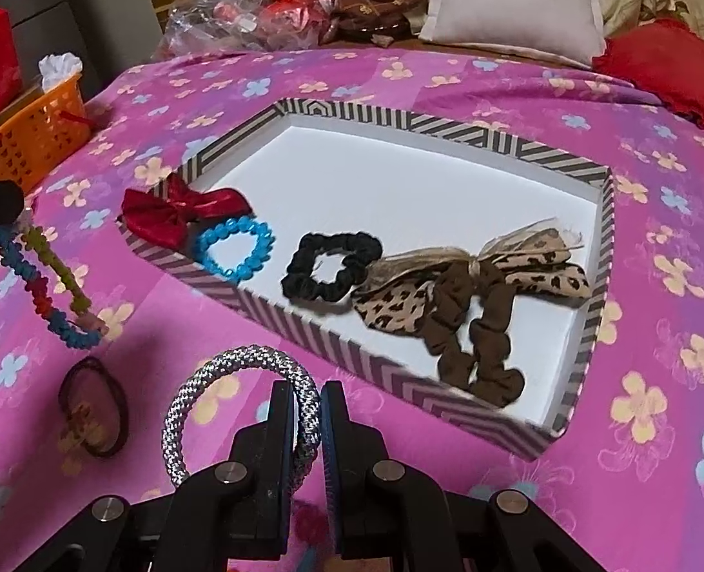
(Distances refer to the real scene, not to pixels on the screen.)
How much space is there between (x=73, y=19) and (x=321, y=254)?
1.469 m

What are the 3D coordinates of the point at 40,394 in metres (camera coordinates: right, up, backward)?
(-0.216, -0.077, -0.209)

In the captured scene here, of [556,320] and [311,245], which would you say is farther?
[311,245]

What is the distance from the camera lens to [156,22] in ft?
3.724

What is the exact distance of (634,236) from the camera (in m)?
0.257

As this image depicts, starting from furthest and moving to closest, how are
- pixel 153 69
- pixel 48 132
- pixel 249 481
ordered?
1. pixel 153 69
2. pixel 48 132
3. pixel 249 481

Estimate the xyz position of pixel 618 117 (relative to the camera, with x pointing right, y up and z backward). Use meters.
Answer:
(0.353, 0.214, -0.396)

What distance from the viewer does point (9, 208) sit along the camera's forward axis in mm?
116

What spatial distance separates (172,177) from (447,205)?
0.221 m

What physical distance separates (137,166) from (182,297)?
0.241 meters

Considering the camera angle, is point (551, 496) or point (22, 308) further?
point (22, 308)

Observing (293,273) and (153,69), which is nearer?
(293,273)

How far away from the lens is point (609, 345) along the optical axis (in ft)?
0.658

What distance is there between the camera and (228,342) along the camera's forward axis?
9.04 inches

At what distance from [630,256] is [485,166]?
0.144 metres

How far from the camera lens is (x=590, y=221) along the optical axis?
0.876ft

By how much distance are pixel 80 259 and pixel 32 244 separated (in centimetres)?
20.2

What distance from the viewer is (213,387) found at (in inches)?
8.23

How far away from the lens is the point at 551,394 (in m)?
0.184

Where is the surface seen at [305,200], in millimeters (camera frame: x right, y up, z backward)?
(-36, 69, -314)

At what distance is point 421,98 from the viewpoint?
0.400 metres

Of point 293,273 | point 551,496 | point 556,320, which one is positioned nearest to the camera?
point 551,496

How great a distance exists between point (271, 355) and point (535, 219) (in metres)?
0.232
